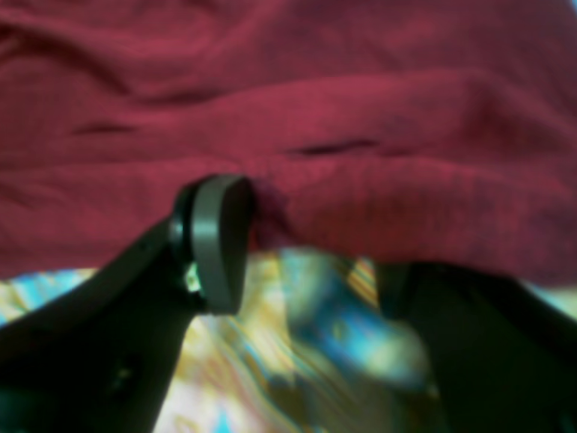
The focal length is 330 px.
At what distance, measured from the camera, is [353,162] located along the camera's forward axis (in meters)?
0.105

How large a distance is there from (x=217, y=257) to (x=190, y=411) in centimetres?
10.6

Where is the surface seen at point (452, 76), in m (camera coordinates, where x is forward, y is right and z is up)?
(0.095, 0.049, 0.041)

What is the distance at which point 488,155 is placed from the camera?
0.092 m

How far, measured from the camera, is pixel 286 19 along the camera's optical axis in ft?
0.388

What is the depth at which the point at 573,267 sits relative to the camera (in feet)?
0.264

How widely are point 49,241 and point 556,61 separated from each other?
0.699 ft

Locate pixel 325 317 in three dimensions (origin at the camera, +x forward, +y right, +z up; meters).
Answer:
(0.124, 0.014, -0.038)

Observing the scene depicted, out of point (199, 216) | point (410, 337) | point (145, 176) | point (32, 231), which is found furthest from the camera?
point (32, 231)

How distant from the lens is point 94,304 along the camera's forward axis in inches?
2.45

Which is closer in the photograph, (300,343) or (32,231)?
(300,343)

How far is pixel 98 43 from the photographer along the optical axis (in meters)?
0.160

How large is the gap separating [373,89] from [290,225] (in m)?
0.052

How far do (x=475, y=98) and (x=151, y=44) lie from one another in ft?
0.442

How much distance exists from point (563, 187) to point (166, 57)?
0.491 feet

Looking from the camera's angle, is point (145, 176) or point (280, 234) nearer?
point (280, 234)

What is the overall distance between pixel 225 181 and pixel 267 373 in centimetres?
8.5

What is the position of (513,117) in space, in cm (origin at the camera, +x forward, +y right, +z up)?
(8.9, 6.3, 2.8)

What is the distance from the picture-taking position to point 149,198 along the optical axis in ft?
0.469

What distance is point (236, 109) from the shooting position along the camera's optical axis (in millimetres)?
127

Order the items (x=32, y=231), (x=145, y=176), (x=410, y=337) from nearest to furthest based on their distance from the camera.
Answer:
1. (x=410, y=337)
2. (x=145, y=176)
3. (x=32, y=231)

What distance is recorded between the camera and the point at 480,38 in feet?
0.310

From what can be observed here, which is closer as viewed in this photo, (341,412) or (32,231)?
(341,412)
